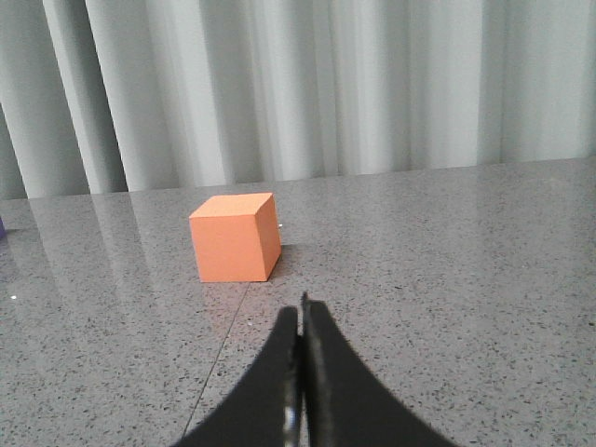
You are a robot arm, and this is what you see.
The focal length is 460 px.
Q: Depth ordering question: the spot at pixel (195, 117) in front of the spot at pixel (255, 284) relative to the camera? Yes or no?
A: no
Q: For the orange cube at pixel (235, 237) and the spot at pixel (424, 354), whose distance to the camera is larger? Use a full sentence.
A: When the orange cube at pixel (235, 237) and the spot at pixel (424, 354) are compared by camera distance, the farther is the orange cube at pixel (235, 237).
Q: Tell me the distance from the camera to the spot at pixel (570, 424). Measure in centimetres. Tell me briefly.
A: The depth of the spot at pixel (570, 424) is 21.9 centimeters.
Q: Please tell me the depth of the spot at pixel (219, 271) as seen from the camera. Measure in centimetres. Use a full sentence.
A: The spot at pixel (219, 271) has a depth from the camera of 39.9 centimeters.
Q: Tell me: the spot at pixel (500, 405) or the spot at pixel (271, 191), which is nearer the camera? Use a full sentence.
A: Weighing the spot at pixel (500, 405) against the spot at pixel (271, 191) for camera distance, the nearer is the spot at pixel (500, 405).
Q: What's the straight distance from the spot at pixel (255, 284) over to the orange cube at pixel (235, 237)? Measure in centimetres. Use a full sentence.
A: In the real scene, the spot at pixel (255, 284) and the orange cube at pixel (235, 237) are separated by 4.4 centimeters, point to point.
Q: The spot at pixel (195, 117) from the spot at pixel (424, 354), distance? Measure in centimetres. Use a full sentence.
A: A straight line from the spot at pixel (195, 117) to the spot at pixel (424, 354) would be 53.0 centimeters long.
